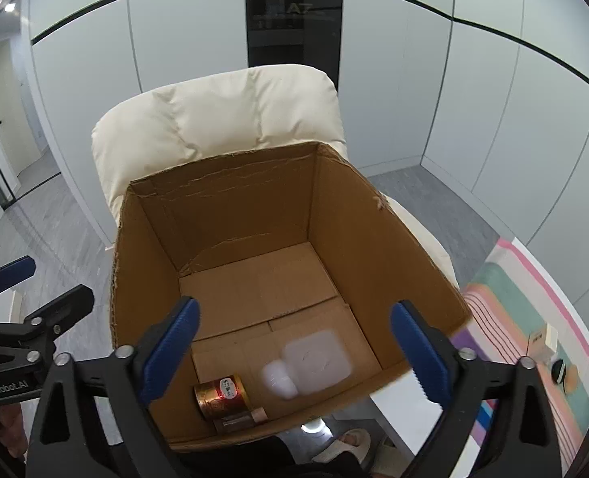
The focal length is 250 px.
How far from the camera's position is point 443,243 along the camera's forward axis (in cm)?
104.3

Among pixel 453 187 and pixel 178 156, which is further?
pixel 453 187

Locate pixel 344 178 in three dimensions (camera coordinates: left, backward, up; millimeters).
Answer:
(-64, -304, 77)

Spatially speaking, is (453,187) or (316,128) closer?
(316,128)

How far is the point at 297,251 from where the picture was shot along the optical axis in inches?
18.60

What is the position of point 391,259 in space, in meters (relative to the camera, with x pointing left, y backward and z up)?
(-0.106, -0.259, -0.023)

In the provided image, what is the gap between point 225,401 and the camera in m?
0.248

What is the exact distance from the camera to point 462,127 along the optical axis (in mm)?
1072

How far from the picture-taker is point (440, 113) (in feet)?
3.838

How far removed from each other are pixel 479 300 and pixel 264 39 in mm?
946

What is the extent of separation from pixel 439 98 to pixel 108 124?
62.23 inches

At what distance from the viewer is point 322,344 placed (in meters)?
0.349

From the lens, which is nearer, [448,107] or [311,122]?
[311,122]

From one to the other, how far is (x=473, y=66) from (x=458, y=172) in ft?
2.146

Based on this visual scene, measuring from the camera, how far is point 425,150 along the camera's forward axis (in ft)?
4.615

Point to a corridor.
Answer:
(14, 110)

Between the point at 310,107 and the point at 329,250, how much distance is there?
0.937ft

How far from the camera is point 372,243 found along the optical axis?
0.288 meters
